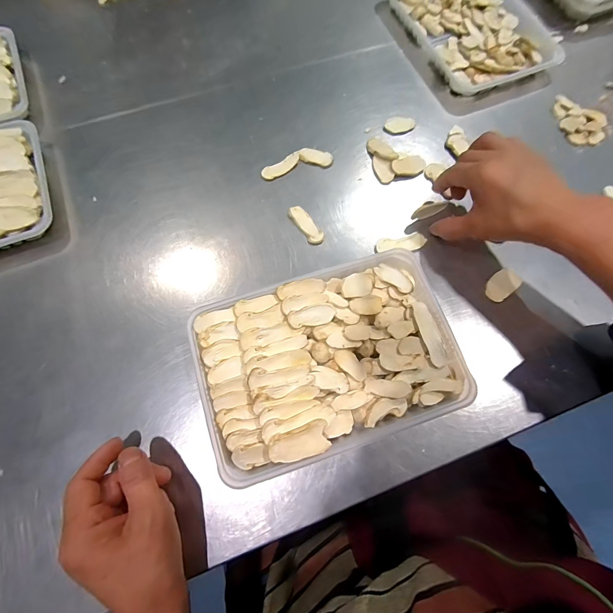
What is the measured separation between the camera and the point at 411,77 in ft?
1.396

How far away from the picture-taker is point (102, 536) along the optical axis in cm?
21.4

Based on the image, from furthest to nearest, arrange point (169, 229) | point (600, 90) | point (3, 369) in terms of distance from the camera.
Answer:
1. point (600, 90)
2. point (169, 229)
3. point (3, 369)

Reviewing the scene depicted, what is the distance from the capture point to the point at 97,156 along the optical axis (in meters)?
0.377

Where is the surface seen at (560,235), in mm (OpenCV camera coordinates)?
(205, -57, 259)

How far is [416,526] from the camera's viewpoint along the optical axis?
0.296 metres

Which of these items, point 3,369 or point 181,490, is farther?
point 3,369

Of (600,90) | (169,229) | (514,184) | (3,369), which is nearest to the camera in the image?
(514,184)

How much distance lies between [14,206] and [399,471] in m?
0.453

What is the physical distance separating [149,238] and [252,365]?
20.8 centimetres

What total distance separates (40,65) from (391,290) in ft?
1.781

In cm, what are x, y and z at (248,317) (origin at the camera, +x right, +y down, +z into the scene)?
(-5.4, 1.0, 29.3)

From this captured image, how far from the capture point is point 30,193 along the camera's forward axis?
13.16 inches

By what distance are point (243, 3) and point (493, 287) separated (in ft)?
1.692

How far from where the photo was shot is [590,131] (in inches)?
15.65

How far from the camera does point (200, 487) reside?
27.9 cm

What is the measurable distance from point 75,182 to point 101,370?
0.713ft

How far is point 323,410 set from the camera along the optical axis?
0.276 meters

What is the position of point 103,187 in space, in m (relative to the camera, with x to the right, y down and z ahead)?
(-0.235, -0.137, 0.370)

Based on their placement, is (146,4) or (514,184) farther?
(146,4)

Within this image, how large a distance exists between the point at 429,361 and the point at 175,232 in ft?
1.057

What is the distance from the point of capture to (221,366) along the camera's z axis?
0.283 m

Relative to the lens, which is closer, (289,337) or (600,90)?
(289,337)
